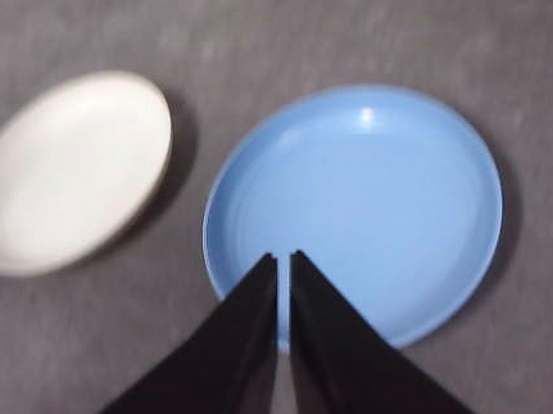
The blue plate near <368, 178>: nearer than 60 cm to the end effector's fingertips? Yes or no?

Yes

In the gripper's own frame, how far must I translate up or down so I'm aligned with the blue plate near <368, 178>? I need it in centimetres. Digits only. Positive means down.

10.6

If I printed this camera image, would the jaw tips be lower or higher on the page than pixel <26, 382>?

Higher

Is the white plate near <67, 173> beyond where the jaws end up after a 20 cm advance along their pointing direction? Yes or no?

Yes

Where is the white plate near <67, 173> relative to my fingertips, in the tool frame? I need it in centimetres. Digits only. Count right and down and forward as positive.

(-18.8, 14.6, 35.9)

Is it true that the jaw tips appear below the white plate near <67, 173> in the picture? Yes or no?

Yes

